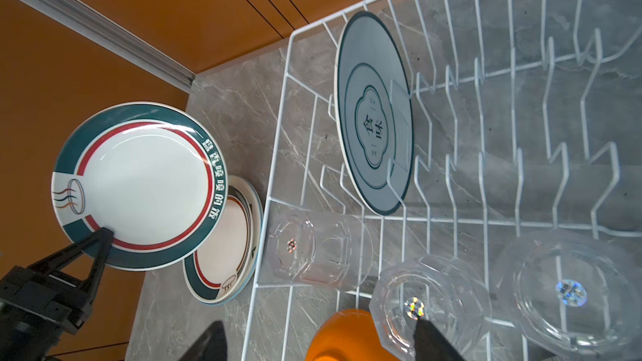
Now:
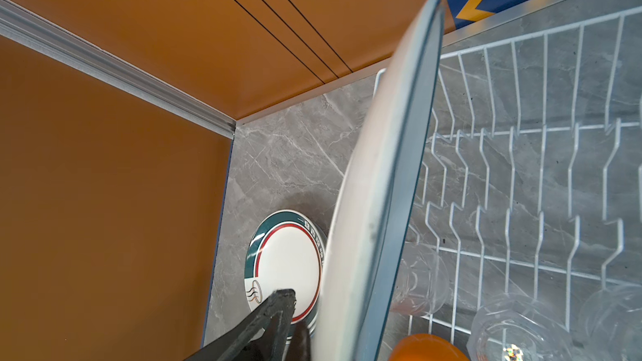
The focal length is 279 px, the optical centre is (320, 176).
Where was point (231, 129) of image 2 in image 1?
[189, 83]
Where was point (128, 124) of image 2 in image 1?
[64, 61]
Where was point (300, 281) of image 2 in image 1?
[232, 241]
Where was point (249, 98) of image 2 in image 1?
[205, 49]
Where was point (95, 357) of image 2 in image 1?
hidden
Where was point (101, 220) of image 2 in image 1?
[25, 161]
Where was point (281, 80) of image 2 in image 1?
[237, 30]
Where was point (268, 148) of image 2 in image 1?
[220, 104]
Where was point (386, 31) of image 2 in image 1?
out of view
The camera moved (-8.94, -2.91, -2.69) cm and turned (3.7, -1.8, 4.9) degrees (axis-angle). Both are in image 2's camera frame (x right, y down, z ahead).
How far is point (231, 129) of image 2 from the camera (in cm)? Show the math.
In image 1: (189, 83)
Lens distortion: small, but non-square pixels can throw off triangulation
Depth by eye ≈ 80.7 cm
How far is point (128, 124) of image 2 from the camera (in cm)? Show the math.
In image 1: (64, 61)
Lens distortion: small, but non-square pixels can throw off triangulation
Depth by eye ≈ 61.8 cm
